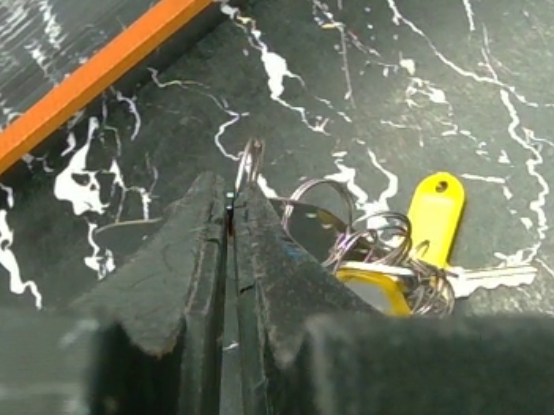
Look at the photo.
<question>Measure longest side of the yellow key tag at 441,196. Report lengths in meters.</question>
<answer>0.039 m.</answer>
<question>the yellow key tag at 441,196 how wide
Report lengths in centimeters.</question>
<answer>2.1 cm.</answer>
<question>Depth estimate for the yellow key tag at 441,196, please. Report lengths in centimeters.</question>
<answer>29.3 cm.</answer>
